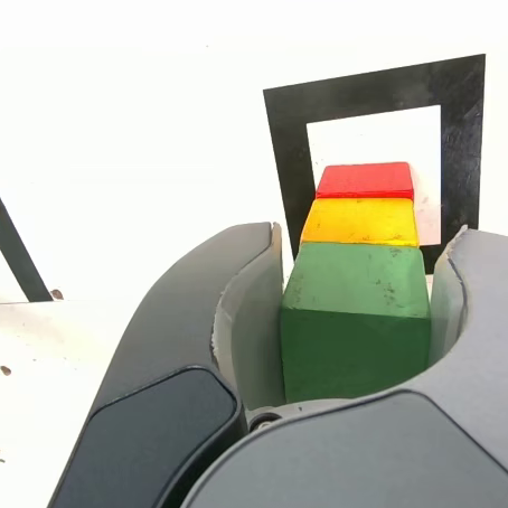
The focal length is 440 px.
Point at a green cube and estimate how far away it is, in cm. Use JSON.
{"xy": [356, 302], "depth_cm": 11.8}
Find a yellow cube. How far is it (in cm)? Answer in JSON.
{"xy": [358, 220], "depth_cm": 16.0}
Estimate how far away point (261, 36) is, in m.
0.192
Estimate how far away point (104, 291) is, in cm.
28.2
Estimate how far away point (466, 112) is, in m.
0.194
